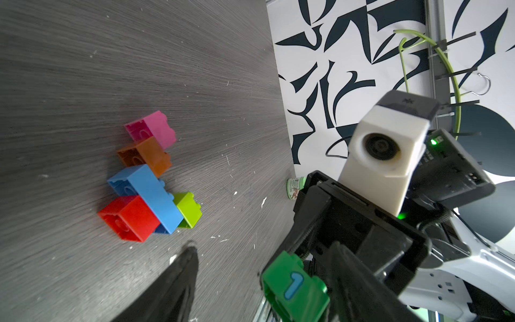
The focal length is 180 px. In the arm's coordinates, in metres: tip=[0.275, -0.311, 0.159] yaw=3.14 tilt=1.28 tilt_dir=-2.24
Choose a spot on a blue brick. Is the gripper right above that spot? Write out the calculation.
Blue brick: at (135, 180)
Spot straight below the gripper: (113, 248)
Gap right in the image ≈ -0.014 m, after correcting for the viewing angle (in raw pixels, the point is right of the landing spot)
Gap up in the image ≈ 0.048 m
Image right, in the arm's axes = (cos(yaw), sin(yaw)) = (cos(3.14), sin(3.14)) = (-1.000, 0.002)
Image up, in the arm's axes = (-sin(yaw), cos(yaw)) = (-0.002, -1.000)
Move = gap right × image right + gap up × image up = -0.014 × (-1.000, 0.002) + 0.048 × (-0.002, -1.000) = (0.014, -0.048) m
New position = tip + move = (0.275, -0.311) + (0.014, -0.048) = (0.289, -0.359) m
Length of the move = √(0.014² + (-0.048)²) = 0.050 m
Lined up (within 0.02 m)? 0.050 ≥ 0.02, so no
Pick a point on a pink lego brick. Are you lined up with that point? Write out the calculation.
Pink lego brick: at (149, 126)
Spot straight below the gripper: (113, 248)
Gap right in the image ≈ -0.014 m, after correcting for the viewing angle (in raw pixels, the point is right of the landing spot)
Gap up in the image ≈ 0.094 m
Image right, in the arm's axes = (cos(yaw), sin(yaw)) = (cos(3.14), sin(3.14)) = (-1.000, 0.002)
Image up, in the arm's axes = (-sin(yaw), cos(yaw)) = (-0.002, -1.000)
Move = gap right × image right + gap up × image up = -0.014 × (-1.000, 0.002) + 0.094 × (-0.002, -1.000) = (0.014, -0.094) m
New position = tip + move = (0.275, -0.311) + (0.014, -0.094) = (0.289, -0.405) m
Length of the move = √(0.014² + (-0.094)²) = 0.095 m
Lined up (within 0.02 m)? 0.095 ≥ 0.02, so no
